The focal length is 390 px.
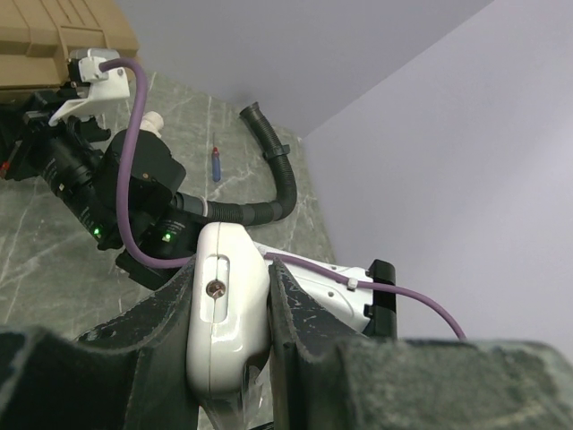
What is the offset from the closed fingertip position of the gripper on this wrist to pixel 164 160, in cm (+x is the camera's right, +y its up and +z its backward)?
(-8.9, 6.5, -18.1)

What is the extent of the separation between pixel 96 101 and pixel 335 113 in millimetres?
864

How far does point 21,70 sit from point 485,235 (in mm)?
848

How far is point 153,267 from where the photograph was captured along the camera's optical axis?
0.344m

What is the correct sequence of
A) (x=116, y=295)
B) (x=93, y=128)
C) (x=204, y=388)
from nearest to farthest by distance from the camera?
(x=204, y=388), (x=93, y=128), (x=116, y=295)

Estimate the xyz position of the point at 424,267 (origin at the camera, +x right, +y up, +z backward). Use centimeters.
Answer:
(31.4, -12.0, -90.7)

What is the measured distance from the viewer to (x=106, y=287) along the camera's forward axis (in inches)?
20.51

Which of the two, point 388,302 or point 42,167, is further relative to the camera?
point 388,302

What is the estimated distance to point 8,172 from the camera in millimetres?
352

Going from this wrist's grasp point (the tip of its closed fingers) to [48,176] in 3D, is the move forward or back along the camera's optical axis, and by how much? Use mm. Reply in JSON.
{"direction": "forward", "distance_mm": 198}

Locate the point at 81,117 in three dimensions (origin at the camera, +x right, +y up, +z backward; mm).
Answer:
(-203, 96, -366)

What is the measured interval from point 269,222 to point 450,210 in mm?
405

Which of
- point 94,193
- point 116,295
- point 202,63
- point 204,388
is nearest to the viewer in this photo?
point 204,388

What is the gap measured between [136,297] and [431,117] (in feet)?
2.538

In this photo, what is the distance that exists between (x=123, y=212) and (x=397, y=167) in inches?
31.54

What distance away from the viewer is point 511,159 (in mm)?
827

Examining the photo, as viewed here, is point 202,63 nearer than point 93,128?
No

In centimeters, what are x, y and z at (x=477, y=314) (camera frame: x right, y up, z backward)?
(39.3, -20.7, -82.4)

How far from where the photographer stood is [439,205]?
906 millimetres

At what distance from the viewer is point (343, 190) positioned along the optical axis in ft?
3.526

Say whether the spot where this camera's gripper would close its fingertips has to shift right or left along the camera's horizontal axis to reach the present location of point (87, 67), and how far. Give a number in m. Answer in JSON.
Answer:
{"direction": "left", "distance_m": 0.154}

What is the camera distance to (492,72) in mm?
874

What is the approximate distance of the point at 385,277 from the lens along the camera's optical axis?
0.407 metres

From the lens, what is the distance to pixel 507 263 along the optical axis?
31.74 inches

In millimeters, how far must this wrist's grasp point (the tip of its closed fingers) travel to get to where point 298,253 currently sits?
763

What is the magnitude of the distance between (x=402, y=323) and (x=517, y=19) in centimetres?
70.9

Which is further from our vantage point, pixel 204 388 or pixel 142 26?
pixel 142 26
